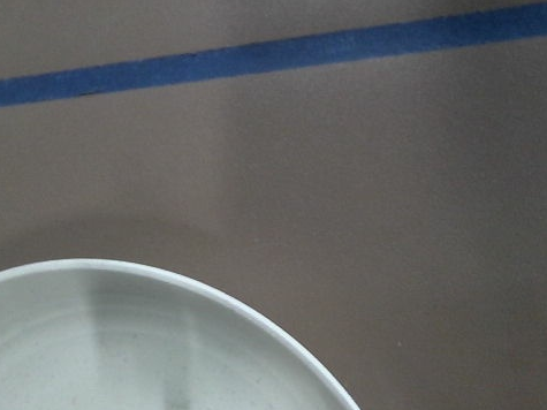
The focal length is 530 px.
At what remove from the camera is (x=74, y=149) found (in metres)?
0.194

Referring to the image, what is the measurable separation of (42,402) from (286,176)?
4.82 inches

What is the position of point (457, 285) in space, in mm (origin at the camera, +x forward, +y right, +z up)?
(173, 60, -26)

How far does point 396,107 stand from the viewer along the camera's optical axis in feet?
0.578

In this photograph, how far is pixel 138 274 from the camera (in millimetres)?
172

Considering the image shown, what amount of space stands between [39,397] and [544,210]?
0.187 metres

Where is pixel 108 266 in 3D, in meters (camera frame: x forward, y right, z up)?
(0.173, -0.054, -0.020)

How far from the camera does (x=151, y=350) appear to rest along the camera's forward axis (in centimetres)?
18.3

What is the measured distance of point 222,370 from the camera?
17.9cm

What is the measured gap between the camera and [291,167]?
0.596ft

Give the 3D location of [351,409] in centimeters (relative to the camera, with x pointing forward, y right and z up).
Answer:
(16.7, 2.5, -6.5)

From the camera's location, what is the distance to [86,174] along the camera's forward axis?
0.194 meters

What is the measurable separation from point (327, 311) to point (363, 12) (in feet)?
0.329

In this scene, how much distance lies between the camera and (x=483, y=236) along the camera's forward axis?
17.2 cm

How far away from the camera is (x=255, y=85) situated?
18.4cm

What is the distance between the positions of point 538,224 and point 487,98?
1.69 inches

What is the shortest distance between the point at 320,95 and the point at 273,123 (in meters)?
0.018

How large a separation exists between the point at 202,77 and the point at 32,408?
0.136 m
